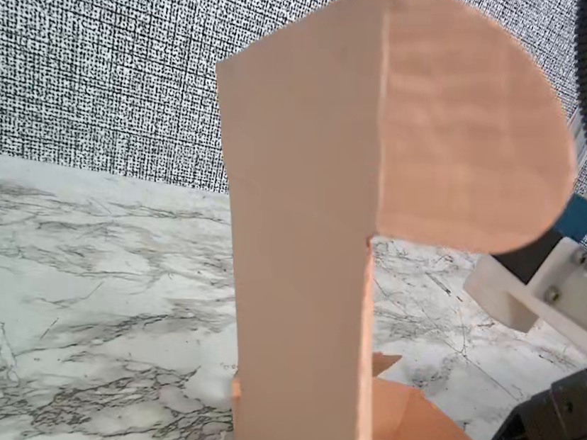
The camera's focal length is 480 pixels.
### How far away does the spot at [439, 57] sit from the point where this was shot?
74 mm

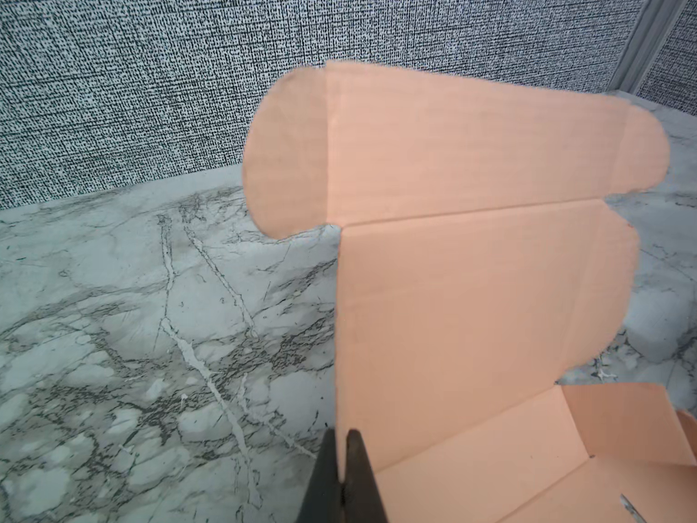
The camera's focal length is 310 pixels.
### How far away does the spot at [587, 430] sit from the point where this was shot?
175 mm

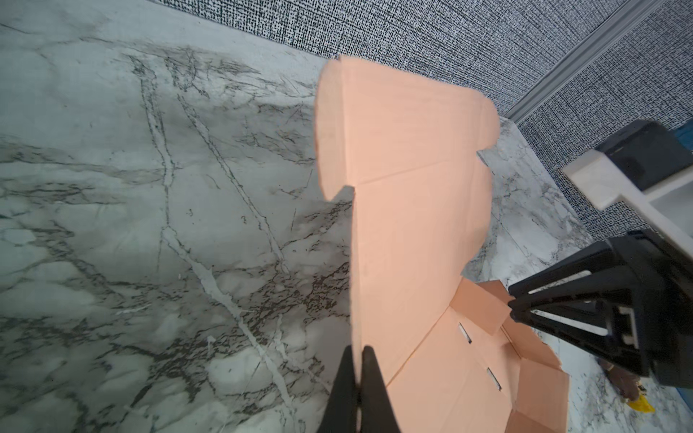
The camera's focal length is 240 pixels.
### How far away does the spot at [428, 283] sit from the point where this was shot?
174 mm

